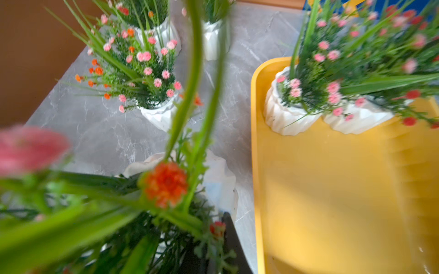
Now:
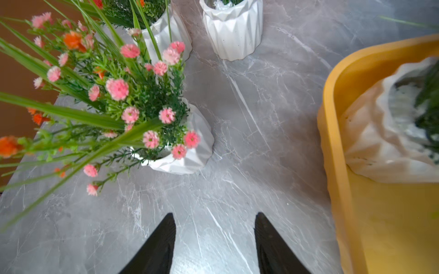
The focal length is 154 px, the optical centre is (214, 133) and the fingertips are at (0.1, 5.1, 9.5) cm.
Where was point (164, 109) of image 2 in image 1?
[164, 71]
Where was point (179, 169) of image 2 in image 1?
[167, 122]
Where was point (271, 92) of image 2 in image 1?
[232, 83]
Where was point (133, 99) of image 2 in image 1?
[150, 64]
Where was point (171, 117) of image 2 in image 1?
[168, 76]
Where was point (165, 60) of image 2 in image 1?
[167, 47]
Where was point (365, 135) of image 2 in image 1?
[269, 102]
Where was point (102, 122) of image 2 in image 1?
[132, 74]
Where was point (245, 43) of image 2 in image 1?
[217, 50]
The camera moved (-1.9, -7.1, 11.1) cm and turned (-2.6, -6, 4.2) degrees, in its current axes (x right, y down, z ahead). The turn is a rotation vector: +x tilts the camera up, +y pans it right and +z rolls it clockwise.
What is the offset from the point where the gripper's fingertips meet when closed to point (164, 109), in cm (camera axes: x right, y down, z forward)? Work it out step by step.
Match in image 1: (164, 71)
Lens distortion: small, but non-square pixels can throw off triangulation
Estimated depth ~ 10.5 cm
Right of the camera = (x - centre x) * depth / focal length = (164 - 214) * 10.5 / 154 = -3.4 cm
Down from the camera = (y - centre y) * depth / focal length = (109 - 133) * 10.5 / 154 = -1.6 cm
Offset = (right, down, depth) - fingertips = (-3.4, -1.6, 10.5) - (0.1, 5.1, 9.5) = (-3.5, -6.7, 1.0) cm
Is that point where the fingertips would close? no
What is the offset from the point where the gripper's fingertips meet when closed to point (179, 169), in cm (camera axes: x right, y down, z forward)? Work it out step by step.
Match in image 1: (167, 122)
Lens distortion: small
With the camera's turn undone = (167, 122) rotated by (2.6, 6, -4.2) degrees = (183, 118)
Shift in y = 118 - 169 = -51 px
Pixels from centre = 118 - 133 = -15 px
Depth = (focal length * move down - pixels from centre * move ahead) / shift = (154 * (-7.1) - (-15) * 11.1) / (-51) = (-1093.4 - (-166.5)) / (-51) = -926.9 / (-51) = 18.2 cm
Right of the camera ~ -4.1 cm
Down from the camera ~ 3.9 cm
Offset = (right, down, depth) - fingertips = (-4.1, 3.9, 18.2) - (0.1, 5.1, 9.5) = (-4.2, -1.2, 8.7) cm
Is that point where the fingertips would close? no
